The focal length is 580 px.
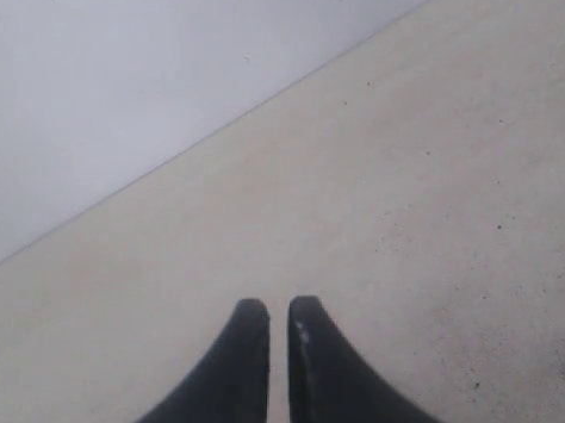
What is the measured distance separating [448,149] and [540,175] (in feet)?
0.22

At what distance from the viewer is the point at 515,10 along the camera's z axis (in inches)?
19.14

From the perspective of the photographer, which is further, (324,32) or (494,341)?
(324,32)

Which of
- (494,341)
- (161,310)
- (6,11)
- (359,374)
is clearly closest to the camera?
(359,374)

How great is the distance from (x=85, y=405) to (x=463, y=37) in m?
0.41

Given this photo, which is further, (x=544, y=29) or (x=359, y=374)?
(x=544, y=29)

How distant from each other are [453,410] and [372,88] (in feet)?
0.91

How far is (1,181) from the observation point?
18.93 inches

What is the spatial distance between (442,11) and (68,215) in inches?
14.95

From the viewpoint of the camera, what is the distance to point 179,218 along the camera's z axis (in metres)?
0.50

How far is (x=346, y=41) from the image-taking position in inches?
20.44

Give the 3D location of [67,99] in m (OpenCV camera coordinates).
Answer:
(-0.166, -0.086, 0.452)

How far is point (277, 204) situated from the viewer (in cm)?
46.2

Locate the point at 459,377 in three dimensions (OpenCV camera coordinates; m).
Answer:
(0.099, 0.092, 0.331)

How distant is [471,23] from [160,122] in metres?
0.28

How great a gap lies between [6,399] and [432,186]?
0.36m

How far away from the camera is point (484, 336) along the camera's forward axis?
1.110ft

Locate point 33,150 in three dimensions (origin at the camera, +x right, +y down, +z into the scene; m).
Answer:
(-0.200, -0.049, 0.472)

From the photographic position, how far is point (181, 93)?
0.49m

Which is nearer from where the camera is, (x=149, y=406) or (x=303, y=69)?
(x=149, y=406)

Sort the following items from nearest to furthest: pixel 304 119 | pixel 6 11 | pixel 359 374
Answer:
pixel 359 374
pixel 6 11
pixel 304 119

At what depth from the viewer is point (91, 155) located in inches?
19.54

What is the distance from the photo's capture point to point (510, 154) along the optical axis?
0.40 metres
